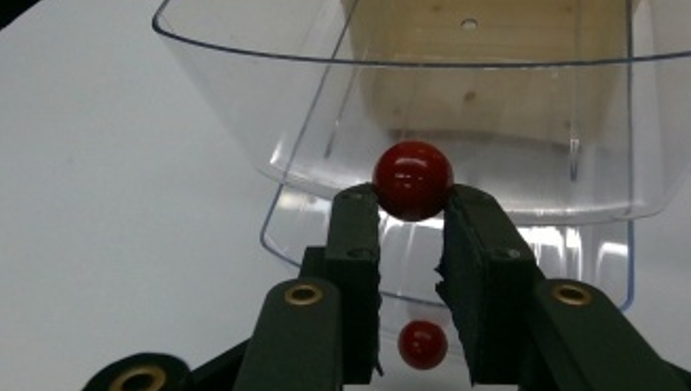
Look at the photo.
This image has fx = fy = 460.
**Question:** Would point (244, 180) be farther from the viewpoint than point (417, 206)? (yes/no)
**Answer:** Yes.

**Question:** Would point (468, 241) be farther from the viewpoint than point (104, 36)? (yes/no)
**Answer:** No.

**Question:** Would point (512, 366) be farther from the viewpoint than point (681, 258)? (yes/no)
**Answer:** No.

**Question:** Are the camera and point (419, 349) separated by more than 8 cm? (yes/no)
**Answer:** Yes.

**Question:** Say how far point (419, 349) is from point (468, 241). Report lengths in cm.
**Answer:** 8.5

